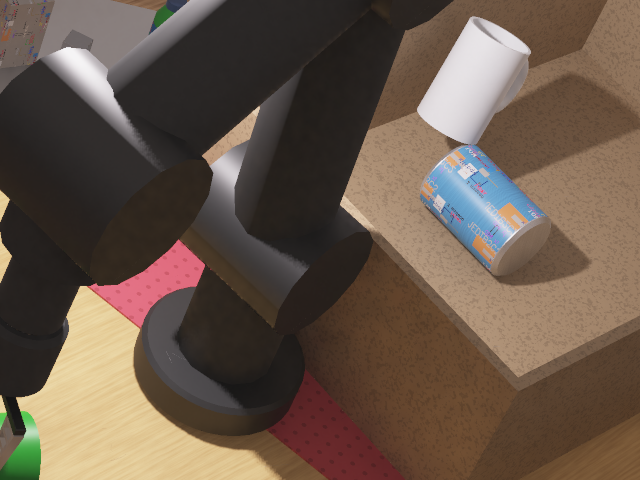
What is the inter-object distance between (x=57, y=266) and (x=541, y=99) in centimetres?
94.0

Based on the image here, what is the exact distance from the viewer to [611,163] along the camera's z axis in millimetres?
2310

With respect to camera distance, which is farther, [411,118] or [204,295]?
[411,118]

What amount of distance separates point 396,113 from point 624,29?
0.296 meters

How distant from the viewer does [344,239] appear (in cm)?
177.3

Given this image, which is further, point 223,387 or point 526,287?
point 526,287

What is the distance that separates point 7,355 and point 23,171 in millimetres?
158

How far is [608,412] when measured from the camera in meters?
2.005

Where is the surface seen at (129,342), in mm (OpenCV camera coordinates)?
(-161, 87, 1937)

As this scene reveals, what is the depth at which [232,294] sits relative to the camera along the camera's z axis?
182.4 cm

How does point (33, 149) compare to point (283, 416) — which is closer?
point (33, 149)

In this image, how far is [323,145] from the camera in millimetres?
1688

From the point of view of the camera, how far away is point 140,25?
3547mm

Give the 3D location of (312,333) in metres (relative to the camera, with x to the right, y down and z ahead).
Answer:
(-0.006, 0.080, 1.956)

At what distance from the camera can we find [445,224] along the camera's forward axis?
7.014 ft

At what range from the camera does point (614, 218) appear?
2251 mm

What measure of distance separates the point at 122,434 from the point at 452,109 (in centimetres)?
47.3
